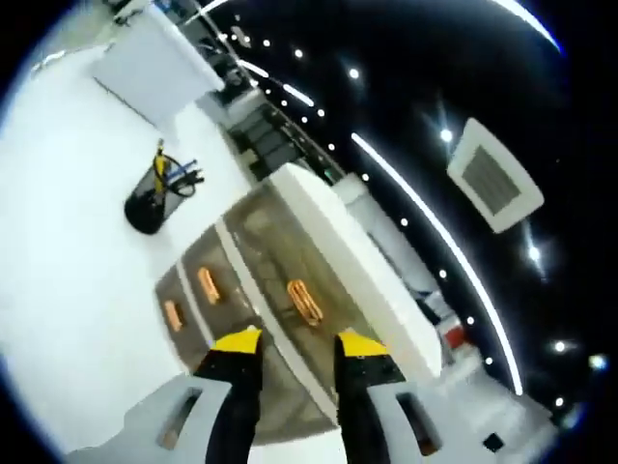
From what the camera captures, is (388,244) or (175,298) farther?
(388,244)

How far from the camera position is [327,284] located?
0.466 feet

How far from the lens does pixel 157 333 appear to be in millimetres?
175

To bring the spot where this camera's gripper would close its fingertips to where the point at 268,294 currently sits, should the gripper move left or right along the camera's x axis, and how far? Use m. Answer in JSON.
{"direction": "left", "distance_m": 0.038}

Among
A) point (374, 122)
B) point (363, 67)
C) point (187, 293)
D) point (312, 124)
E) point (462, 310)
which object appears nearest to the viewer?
point (187, 293)

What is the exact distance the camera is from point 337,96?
339.4 centimetres

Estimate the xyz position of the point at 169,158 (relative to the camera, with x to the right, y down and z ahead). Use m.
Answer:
(-0.206, -0.124, 0.248)

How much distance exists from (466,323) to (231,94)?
943.2 centimetres

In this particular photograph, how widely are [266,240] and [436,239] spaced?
4484 millimetres

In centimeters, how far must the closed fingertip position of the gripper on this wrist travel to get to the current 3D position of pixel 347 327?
2.1

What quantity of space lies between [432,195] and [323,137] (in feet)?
11.113

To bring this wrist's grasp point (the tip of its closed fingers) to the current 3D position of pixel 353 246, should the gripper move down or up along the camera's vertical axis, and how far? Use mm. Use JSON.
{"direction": "up", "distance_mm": 50}

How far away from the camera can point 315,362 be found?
0.134 m

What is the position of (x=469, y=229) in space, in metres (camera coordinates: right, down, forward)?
(2.589, -0.145, 2.417)

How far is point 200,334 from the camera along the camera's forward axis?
0.566 feet

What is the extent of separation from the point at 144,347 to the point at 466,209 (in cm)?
337.2

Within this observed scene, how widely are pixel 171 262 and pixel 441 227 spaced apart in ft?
11.976

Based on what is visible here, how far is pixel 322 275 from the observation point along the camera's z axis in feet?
0.475

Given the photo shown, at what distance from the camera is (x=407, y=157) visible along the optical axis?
295.7 cm

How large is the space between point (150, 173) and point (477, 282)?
12.990ft

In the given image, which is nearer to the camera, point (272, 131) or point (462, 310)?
point (462, 310)

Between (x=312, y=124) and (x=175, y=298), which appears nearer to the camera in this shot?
(x=175, y=298)

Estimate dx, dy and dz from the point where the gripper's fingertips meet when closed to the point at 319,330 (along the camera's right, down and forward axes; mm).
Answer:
(0, 11, 10)

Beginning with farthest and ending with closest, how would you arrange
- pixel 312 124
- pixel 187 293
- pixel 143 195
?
pixel 312 124 > pixel 143 195 > pixel 187 293

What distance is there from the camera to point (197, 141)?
77.2 centimetres

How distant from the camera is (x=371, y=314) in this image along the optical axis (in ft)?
0.420

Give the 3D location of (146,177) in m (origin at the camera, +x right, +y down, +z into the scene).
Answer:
(-0.233, -0.091, 0.228)
